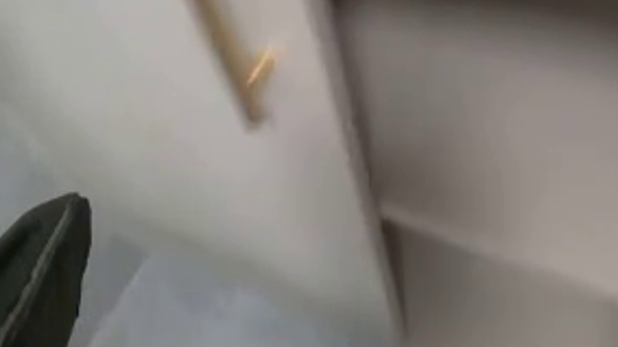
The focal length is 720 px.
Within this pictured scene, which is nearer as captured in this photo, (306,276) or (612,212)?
(612,212)

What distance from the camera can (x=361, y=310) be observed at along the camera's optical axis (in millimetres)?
721

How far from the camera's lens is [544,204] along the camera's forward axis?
1.675ft

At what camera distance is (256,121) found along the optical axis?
17.21 inches

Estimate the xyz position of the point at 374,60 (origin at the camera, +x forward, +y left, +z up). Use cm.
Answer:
(59.9, -5.5, 9.3)

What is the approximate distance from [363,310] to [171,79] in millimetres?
336

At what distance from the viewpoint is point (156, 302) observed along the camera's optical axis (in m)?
0.97

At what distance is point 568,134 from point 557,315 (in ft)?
0.83

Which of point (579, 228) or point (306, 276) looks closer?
point (579, 228)

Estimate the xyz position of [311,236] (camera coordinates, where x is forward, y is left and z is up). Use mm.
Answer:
(616, -3, -55)

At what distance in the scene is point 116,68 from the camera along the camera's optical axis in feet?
1.70

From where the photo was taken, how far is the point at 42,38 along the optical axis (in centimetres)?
53.5

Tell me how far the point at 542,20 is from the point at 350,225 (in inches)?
8.88

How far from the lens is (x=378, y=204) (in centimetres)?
54.1

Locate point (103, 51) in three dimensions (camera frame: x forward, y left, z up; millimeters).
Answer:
(505, 142, 84)

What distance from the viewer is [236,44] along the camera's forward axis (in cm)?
39.6

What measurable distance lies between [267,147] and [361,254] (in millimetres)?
137

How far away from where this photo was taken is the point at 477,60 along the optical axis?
578mm

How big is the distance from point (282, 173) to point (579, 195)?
0.21 m

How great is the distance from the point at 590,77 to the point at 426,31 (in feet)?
0.44

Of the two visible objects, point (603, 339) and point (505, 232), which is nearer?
point (505, 232)
